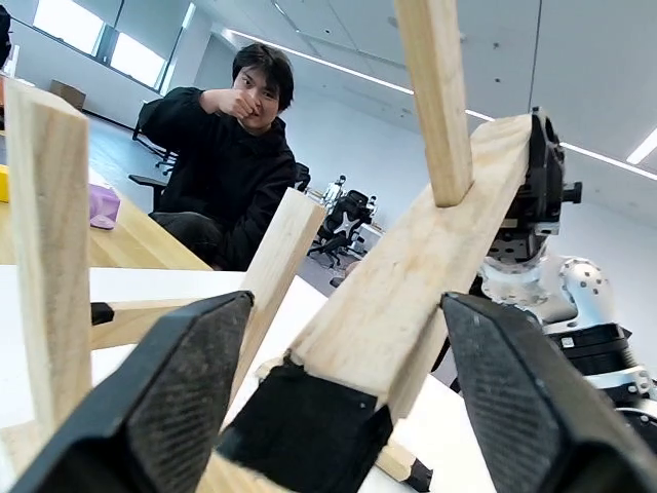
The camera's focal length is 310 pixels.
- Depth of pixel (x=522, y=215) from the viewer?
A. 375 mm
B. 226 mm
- B
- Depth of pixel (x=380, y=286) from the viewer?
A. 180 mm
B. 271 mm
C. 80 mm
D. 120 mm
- D
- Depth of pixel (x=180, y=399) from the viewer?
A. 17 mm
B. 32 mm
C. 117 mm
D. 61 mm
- D
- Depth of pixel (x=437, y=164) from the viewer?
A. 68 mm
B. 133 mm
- B
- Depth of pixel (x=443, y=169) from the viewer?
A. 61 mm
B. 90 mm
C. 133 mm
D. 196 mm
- C
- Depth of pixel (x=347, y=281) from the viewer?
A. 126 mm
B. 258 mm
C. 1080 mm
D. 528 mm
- A
